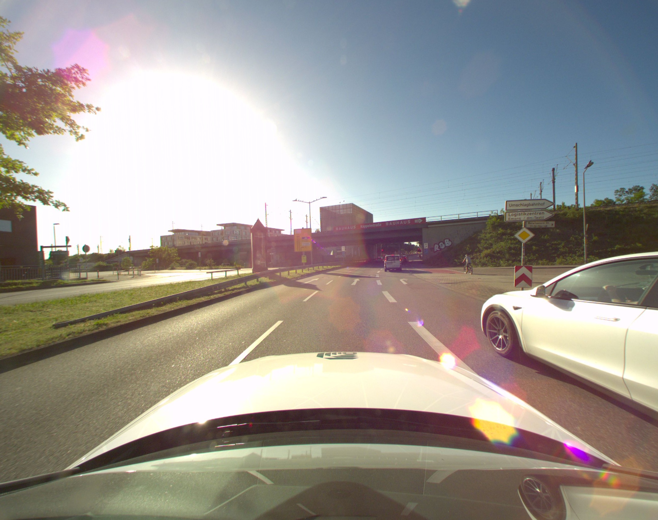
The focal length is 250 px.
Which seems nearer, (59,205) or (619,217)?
(59,205)

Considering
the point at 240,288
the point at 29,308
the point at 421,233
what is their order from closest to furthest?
1. the point at 29,308
2. the point at 240,288
3. the point at 421,233

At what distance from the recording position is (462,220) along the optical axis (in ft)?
127

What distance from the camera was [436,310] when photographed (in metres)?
7.44

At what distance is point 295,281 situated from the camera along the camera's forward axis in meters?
18.3

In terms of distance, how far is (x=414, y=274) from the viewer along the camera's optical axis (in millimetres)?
23712

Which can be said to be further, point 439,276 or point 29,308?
point 439,276

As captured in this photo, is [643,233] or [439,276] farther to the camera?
[643,233]

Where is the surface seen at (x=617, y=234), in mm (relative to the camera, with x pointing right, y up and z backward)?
(30158, 2481, -26137)

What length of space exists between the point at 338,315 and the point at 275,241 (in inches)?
2229

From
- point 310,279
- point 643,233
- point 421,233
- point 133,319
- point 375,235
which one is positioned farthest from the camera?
point 375,235

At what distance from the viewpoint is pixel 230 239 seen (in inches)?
2614

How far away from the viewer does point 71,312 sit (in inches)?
280

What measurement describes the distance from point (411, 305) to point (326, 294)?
13.2 feet

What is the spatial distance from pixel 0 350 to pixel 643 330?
816 cm

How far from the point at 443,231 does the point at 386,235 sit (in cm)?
1029

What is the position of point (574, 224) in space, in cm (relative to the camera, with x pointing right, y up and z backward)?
(2863, 401, -2930)

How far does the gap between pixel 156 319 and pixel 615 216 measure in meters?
43.9

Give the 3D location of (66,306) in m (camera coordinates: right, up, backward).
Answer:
(-8.64, -1.51, -7.95)

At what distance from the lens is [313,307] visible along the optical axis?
8093 mm

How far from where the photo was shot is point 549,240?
28234 mm

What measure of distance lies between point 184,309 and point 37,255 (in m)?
26.1

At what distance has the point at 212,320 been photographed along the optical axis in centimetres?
634
